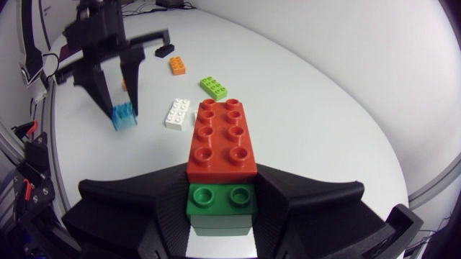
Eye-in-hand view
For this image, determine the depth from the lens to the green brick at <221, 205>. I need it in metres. approx. 0.065 m
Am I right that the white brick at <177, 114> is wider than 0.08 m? no
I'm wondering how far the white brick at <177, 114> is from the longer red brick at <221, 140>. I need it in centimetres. approx. 23.3 cm
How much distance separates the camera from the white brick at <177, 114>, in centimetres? approx. 29.9 cm
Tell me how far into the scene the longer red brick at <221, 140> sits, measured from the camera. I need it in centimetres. approx. 8.5 cm
